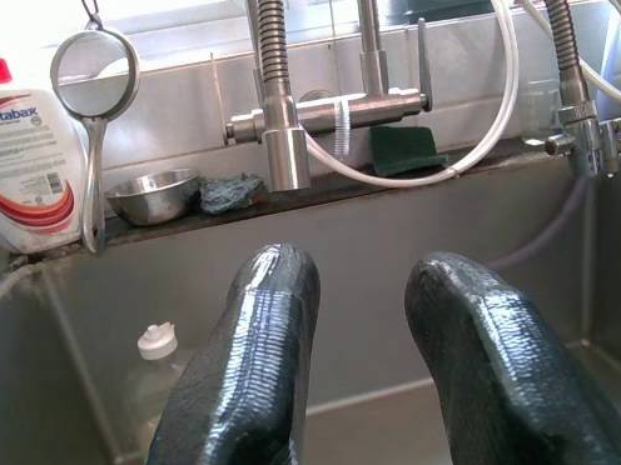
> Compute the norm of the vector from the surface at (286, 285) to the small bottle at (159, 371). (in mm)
about 359 millimeters
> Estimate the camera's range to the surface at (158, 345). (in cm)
about 38.8 centimeters
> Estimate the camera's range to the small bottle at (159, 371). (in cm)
about 40.0 centimeters
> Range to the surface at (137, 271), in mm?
about 444 millimeters
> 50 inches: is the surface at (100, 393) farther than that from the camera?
nope
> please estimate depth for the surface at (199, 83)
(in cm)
about 47.1 centimeters
